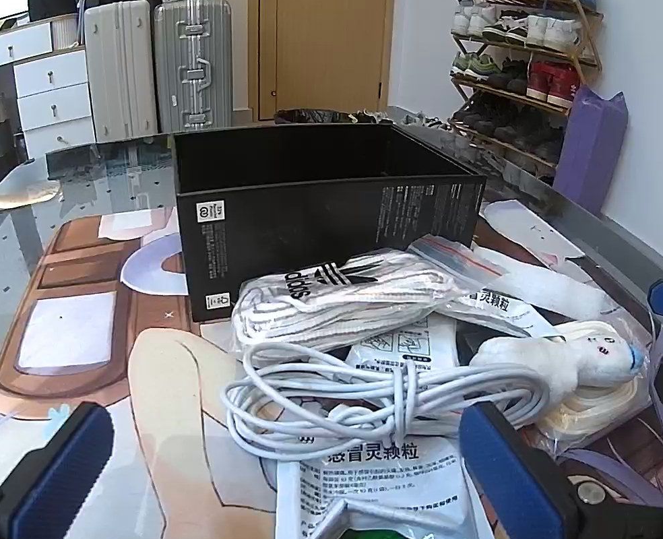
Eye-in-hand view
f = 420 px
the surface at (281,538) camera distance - 10.8 cm
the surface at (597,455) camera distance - 15.4 cm
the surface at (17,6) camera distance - 129.2 cm
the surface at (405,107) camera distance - 250.4 cm
